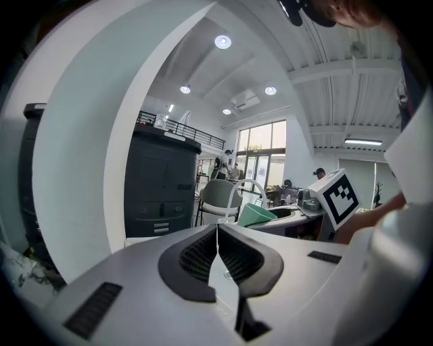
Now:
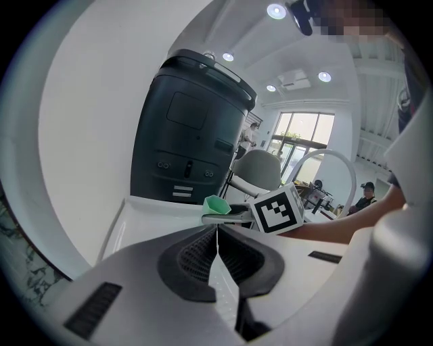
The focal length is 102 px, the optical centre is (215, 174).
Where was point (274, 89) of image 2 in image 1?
[229, 112]
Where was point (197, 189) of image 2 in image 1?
[172, 223]
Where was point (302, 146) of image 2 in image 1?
[265, 155]
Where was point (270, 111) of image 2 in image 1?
[230, 131]
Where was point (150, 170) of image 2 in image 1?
[134, 217]
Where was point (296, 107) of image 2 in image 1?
[252, 123]
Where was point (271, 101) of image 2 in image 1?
[229, 122]
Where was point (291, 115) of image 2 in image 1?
[248, 130]
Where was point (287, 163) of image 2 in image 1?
[256, 174]
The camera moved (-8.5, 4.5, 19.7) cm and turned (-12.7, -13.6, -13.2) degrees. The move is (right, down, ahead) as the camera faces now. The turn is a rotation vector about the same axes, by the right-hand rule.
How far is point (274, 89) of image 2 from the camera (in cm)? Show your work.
In image 1: (229, 112)
Lens distortion: too large to triangulate
Estimated depth: about 398.2 cm
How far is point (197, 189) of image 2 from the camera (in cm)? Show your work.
In image 1: (172, 223)
Lens distortion: too large to triangulate
Estimated depth: about 54.5 cm
